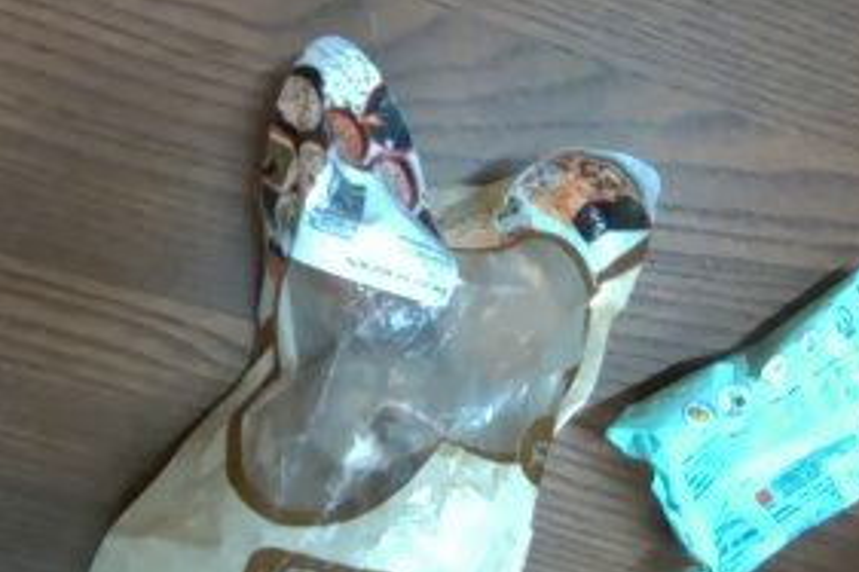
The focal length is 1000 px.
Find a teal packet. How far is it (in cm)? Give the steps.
Location: (781, 432)
Opposite edges: (729, 354), (829, 519)
Size in pixels = √((829 - 729)² + (519 - 354)²) = 193 px
Physical size ≈ 7.0 cm
Distance from the camera = focal length × physical size / size in pixels = 1000 × 7.0 / 193 = 36.3 cm
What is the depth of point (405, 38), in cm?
34.4
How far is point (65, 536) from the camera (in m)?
0.337
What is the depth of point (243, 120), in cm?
33.6
